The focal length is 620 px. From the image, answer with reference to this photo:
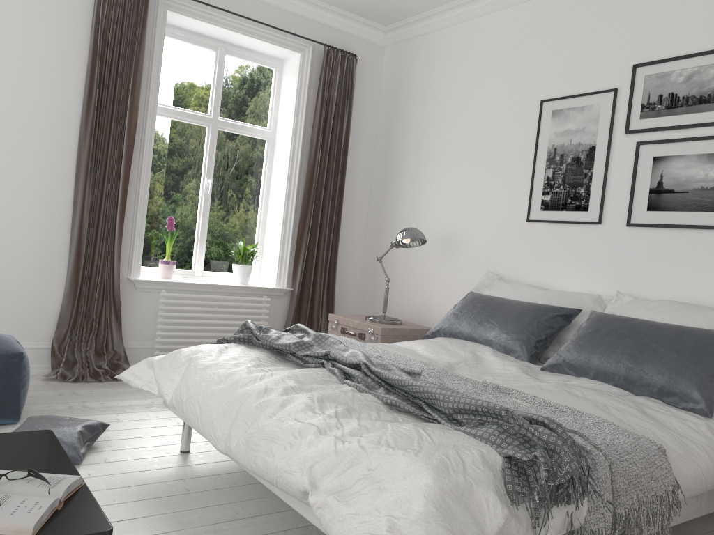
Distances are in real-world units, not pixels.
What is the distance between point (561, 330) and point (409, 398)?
4.82ft

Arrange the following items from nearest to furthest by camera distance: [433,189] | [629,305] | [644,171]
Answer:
[629,305]
[644,171]
[433,189]

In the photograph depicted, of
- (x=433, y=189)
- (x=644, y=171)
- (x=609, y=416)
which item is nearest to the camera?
(x=609, y=416)

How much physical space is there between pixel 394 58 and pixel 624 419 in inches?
158

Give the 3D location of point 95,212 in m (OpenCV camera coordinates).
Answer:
(-1.76, -0.37, 4.17)

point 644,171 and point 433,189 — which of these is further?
point 433,189

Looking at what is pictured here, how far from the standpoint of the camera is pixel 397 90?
211 inches

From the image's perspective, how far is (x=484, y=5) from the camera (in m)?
4.56

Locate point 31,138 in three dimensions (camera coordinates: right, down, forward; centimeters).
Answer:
(-209, -82, 396)

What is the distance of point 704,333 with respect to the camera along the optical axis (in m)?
2.73

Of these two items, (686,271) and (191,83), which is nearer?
(686,271)

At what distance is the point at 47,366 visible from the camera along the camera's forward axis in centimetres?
412

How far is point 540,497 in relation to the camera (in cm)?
162

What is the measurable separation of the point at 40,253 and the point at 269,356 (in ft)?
6.94

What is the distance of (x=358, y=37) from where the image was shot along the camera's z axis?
17.6 ft

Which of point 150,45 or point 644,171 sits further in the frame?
point 150,45

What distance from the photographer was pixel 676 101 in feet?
11.1

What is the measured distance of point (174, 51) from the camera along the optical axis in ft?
15.7

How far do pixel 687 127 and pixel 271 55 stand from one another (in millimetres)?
3303

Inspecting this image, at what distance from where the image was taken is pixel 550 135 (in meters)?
4.02

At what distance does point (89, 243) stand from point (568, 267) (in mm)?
3160

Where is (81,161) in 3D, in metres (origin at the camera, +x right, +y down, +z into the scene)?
(-1.83, -0.70, 4.10)

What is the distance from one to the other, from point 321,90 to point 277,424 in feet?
12.0
